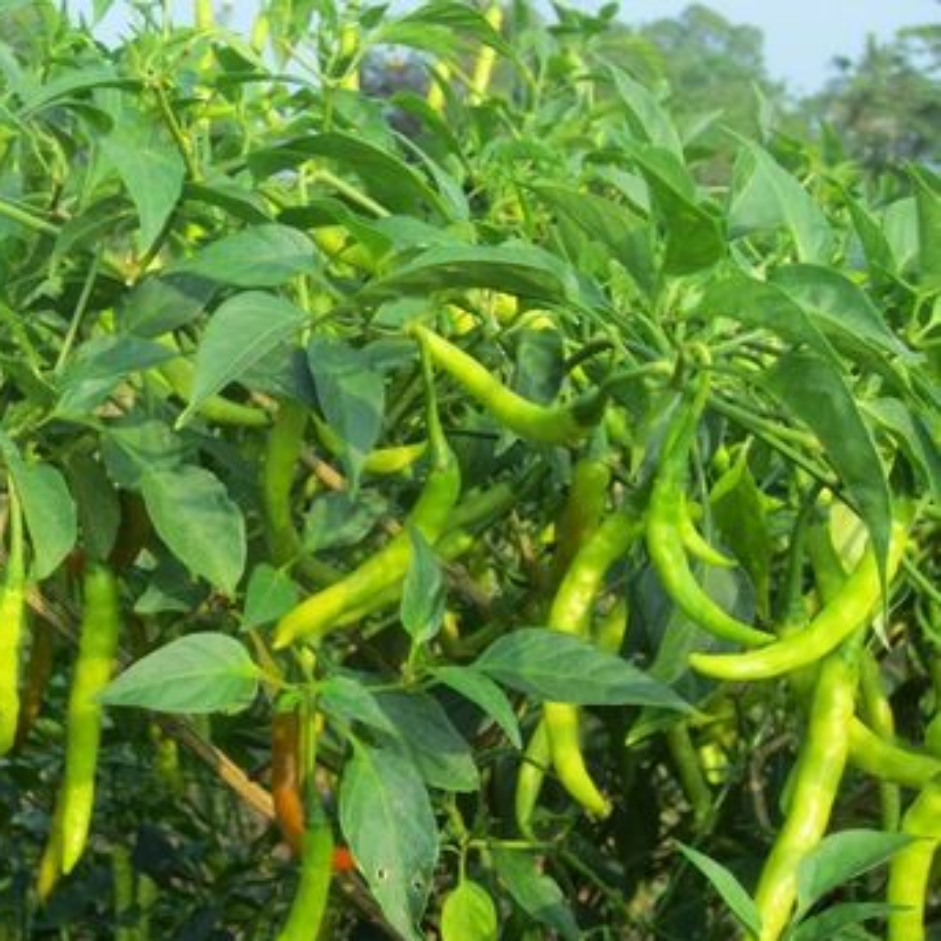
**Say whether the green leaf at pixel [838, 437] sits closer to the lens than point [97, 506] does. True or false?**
True

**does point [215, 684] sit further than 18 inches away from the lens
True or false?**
True

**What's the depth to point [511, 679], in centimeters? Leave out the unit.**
105.5

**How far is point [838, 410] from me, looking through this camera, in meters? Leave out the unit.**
0.914

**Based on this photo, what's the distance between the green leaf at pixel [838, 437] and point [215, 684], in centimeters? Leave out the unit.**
23.7

